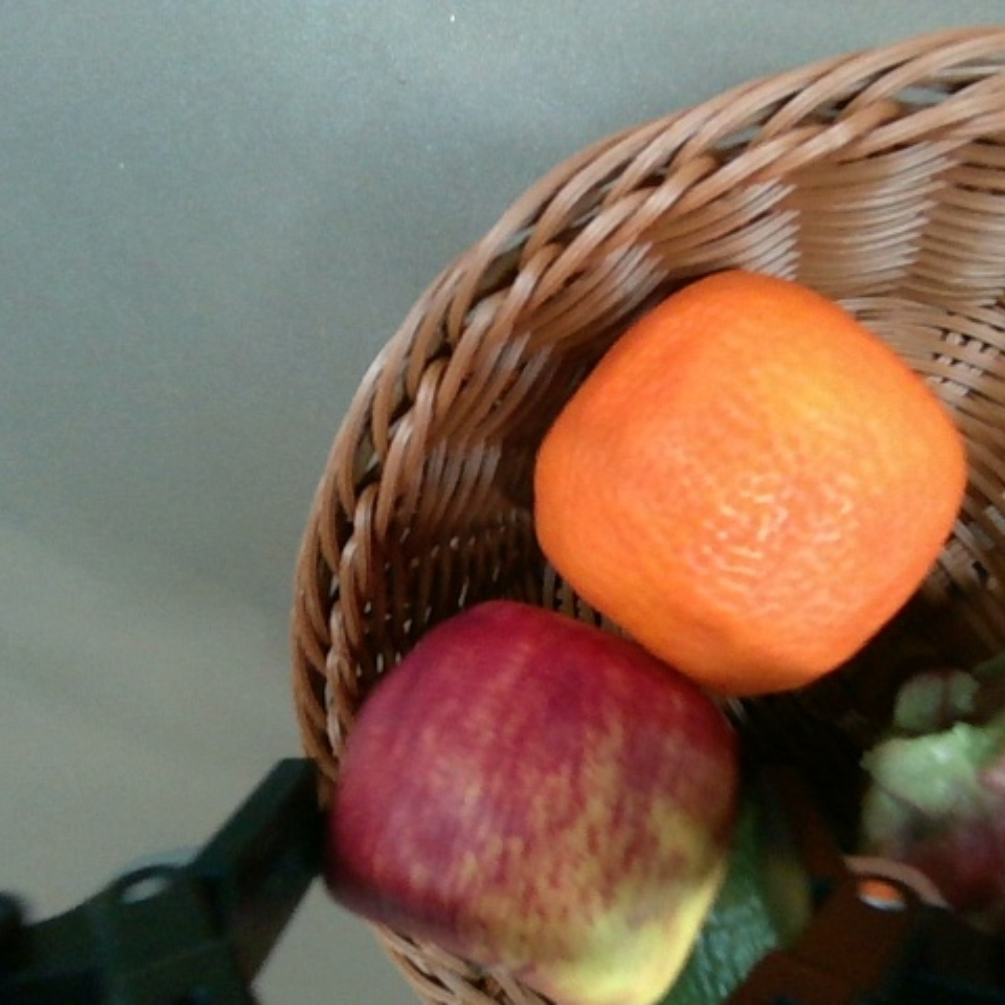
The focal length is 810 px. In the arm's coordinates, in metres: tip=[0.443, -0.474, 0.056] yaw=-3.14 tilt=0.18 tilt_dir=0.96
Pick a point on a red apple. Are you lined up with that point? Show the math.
Red apple: pixel (526, 796)
Going straight down, the gripper lands at: (541, 818)
Error right in the picture ≈ 0.004 m
Error up in the picture ≈ 0.029 m
Picture right, in the arm's axes = (cos(yaw), sin(yaw)) = (cos(-3.14), sin(-3.14)) = (-1.000, -0.002)
Picture up, in the arm's axes = (-sin(yaw), cos(yaw)) = (0.002, -1.000)
Move = error right × picture right + error up × picture up = 0.004 × (-1.000, -0.002) + 0.029 × (0.002, -1.000) = (-0.004, -0.029) m
New position = tip + move = (0.443, -0.474) + (-0.004, -0.029) = (0.439, -0.503) m
Distance to move = √((-0.004)² + (-0.029)²) = 0.029 m
Lined up (within 0.02 m)? 0.029 ≥ 0.02, so no
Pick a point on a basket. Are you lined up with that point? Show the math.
Basket: pixel (388, 503)
Going straight down, the gripper lands at: (541, 818)
Error right in the picture ≈ -0.025 m
Error up in the picture ≈ 0.066 m
Picture right, in the arm's axes = (cos(yaw), sin(yaw)) = (cos(-3.14), sin(-3.14)) = (-1.000, -0.002)
Picture up, in the arm's axes = (-sin(yaw), cos(yaw)) = (0.002, -1.000)
Move = error right × picture right + error up × picture up = -0.025 × (-1.000, -0.002) + 0.066 × (0.002, -1.000) = (0.025, -0.066) m
New position = tip + move = (0.443, -0.474) + (0.025, -0.066) = (0.468, -0.540) m
Distance to move = √(0.025² + (-0.066)²) = 0.071 m
Lined up (within 0.02 m)? 0.071 ≥ 0.02, so no
